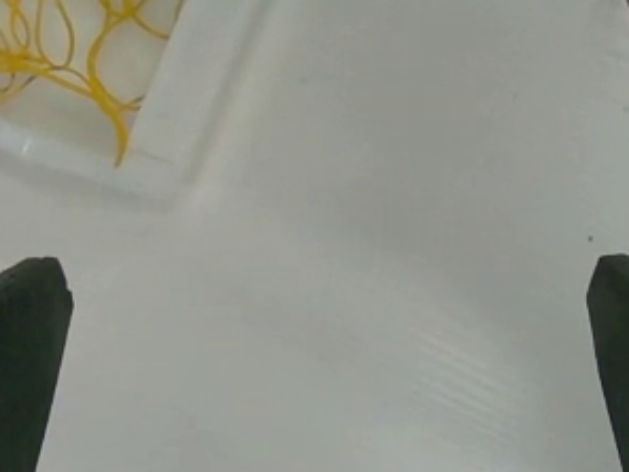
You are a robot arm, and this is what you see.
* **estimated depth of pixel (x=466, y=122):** 36.7cm
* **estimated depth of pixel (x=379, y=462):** 38.2cm
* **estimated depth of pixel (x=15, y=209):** 41.8cm
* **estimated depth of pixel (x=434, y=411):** 37.6cm
